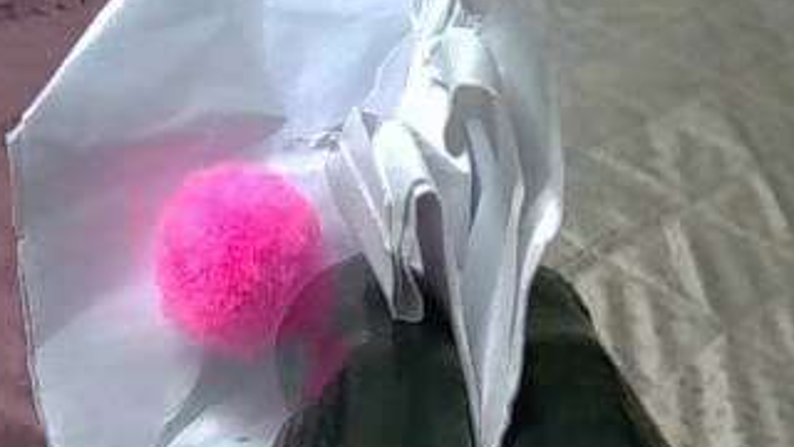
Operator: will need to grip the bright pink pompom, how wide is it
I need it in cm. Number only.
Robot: 1.7
